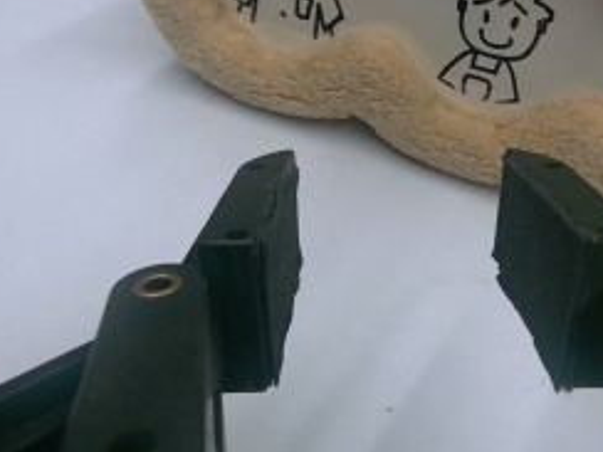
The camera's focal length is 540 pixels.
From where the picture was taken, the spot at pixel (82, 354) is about 78 millimeters away.
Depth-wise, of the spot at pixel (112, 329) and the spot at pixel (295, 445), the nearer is the spot at pixel (112, 329).
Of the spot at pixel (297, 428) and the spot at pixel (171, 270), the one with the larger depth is the spot at pixel (297, 428).
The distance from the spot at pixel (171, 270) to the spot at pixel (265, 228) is 15 millimeters.
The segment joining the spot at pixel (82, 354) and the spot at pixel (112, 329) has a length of 10 millimeters.
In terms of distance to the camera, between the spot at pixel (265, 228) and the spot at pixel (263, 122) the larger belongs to the spot at pixel (263, 122).
